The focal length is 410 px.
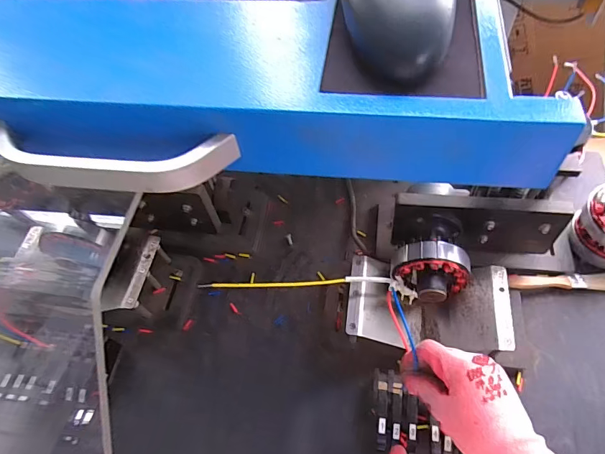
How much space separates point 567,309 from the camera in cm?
48.7

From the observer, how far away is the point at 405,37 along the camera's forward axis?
7.78 inches

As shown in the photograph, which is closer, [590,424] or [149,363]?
[590,424]

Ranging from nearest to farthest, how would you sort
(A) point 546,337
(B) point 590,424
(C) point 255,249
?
(B) point 590,424
(A) point 546,337
(C) point 255,249

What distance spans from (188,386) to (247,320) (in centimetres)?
10.3

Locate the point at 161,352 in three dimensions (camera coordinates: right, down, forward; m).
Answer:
(-0.175, 0.158, 0.519)

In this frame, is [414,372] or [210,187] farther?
[210,187]

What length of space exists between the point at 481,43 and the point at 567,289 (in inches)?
16.32

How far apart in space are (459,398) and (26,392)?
46.6 centimetres

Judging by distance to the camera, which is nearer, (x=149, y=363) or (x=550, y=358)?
(x=550, y=358)

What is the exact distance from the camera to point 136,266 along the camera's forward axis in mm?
519

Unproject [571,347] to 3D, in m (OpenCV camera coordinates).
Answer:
(0.326, 0.146, 0.465)

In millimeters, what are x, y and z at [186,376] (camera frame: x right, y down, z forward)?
(-139, 182, 499)

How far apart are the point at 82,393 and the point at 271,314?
0.24 meters

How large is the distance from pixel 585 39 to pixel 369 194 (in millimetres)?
918

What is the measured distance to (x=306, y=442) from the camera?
44.5cm

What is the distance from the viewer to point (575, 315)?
1.584 feet

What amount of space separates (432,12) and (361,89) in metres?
0.05

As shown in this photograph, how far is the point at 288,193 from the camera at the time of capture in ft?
2.09

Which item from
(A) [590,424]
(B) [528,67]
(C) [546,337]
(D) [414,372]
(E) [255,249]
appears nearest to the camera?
(D) [414,372]

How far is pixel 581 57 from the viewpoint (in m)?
1.09

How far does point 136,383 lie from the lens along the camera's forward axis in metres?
0.51

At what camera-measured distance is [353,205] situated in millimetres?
607
